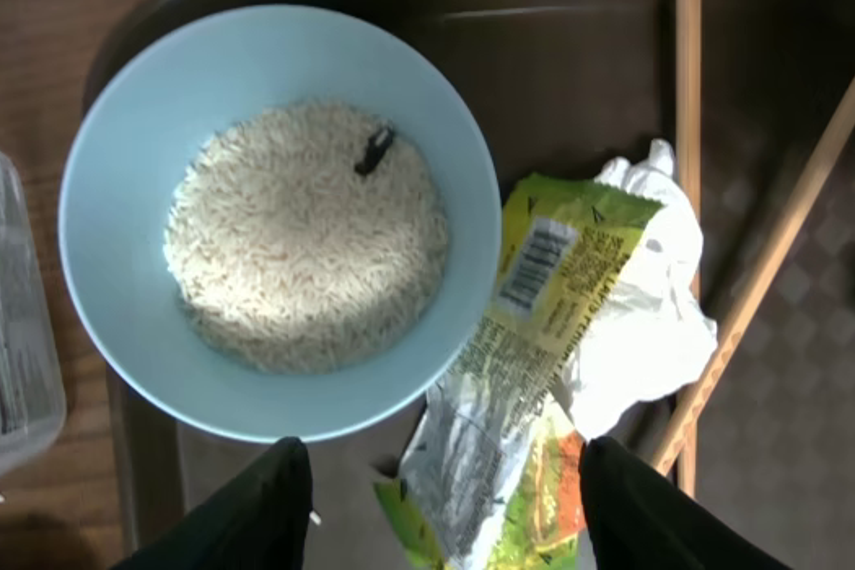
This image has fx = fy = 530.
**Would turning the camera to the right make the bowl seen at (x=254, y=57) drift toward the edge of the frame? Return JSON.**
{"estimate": "yes"}

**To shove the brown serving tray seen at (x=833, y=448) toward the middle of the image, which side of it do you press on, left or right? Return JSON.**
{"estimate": "right"}

